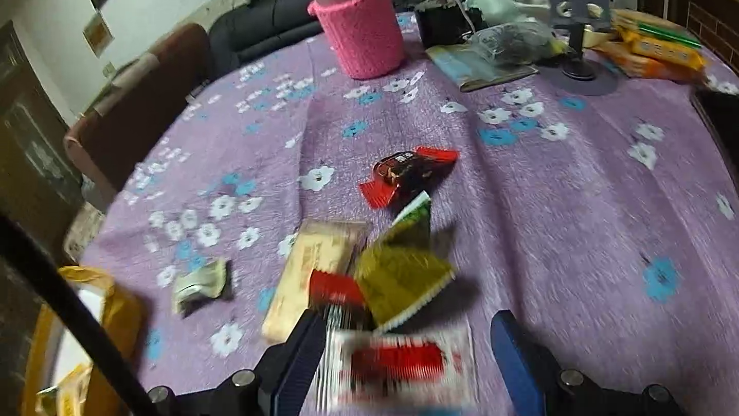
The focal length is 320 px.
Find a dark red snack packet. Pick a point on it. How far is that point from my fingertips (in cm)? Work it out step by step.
Where the fingertips would meet: at (410, 319), depth ≈ 12.9 cm
Dark red snack packet: at (404, 173), depth ≈ 17.9 cm
Ahead = object depth − fingertip depth = 17.9 − 12.9 = 5.0 cm
Right of the fingertips ≈ -0.3 cm
Down from the fingertips ≈ -7.0 cm
Distance = √(ahead² + right² + down²) = √(5.0² + (-0.3)² + (-7.0)²) = 8.6 cm
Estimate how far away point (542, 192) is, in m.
0.17
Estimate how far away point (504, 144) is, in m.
0.20
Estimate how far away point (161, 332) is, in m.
0.18
